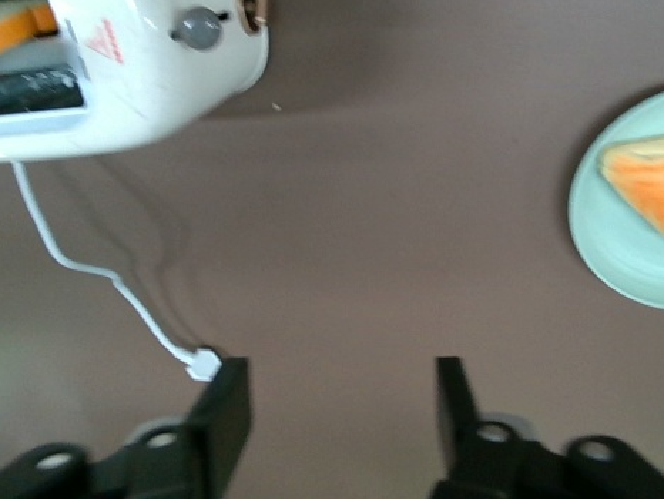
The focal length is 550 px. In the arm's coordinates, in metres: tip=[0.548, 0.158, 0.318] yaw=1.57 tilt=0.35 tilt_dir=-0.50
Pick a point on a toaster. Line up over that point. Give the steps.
Toaster: at (157, 2)
Going straight down, the gripper lands at: (437, 80)
Gap right in the image ≈ -0.141 m
Gap up in the image ≈ 0.079 m
Image right, in the arm's axes = (cos(yaw), sin(yaw)) = (cos(1.57), sin(1.57)) = (0.001, 1.000)
Image up, in the arm's axes = (-sin(yaw), cos(yaw)) = (-1.000, 0.001)
Move = gap right · image right + gap up · image up = -0.141 · (0.001, 1.000) + 0.079 · (-1.000, 0.001) = (-0.079, -0.141) m
New position = tip + move = (0.548, 0.158) + (-0.079, -0.141) = (0.469, 0.017) m
Length of the move = √((-0.079)² + (-0.141)²) = 0.162 m
Lined up already (within 0.02 m)? 0.162 ≥ 0.02, so no
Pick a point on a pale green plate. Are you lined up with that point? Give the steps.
Pale green plate: at (620, 247)
Going straight down, the gripper lands at: (437, 80)
Gap right in the image ≈ 0.159 m
Gap up in the image ≈ -0.137 m
Image right, in the arm's axes = (cos(yaw), sin(yaw)) = (cos(1.57), sin(1.57)) = (0.001, 1.000)
Image up, in the arm's axes = (-sin(yaw), cos(yaw)) = (-1.000, 0.001)
Move = gap right · image right + gap up · image up = 0.159 · (0.001, 1.000) + (-0.137) · (-1.000, 0.001) = (0.137, 0.159) m
New position = tip + move = (0.548, 0.158) + (0.137, 0.159) = (0.685, 0.317) m
Length of the move = √(0.137² + 0.159²) = 0.210 m
Lined up (within 0.02 m)? 0.210 ≥ 0.02, so no
